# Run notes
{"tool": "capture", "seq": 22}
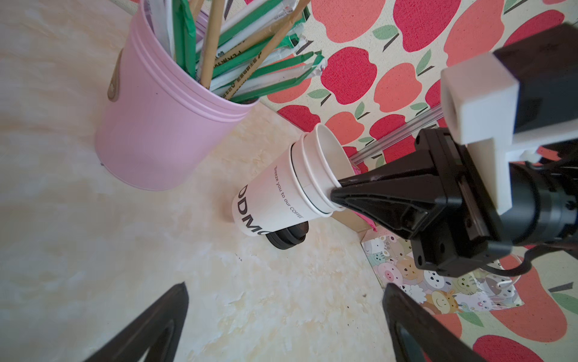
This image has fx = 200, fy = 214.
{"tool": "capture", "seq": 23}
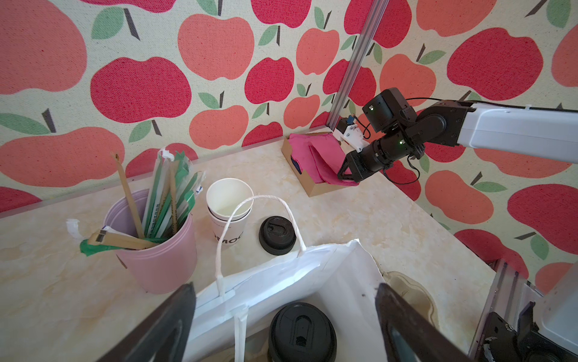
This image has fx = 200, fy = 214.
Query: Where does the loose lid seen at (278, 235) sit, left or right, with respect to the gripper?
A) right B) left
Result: B)
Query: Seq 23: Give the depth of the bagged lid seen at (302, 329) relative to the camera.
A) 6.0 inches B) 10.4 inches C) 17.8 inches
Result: B)
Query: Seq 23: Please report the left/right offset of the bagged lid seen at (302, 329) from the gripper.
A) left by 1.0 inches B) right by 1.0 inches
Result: B)
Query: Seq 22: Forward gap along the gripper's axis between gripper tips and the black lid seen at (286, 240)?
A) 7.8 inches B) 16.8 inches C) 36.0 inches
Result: A)
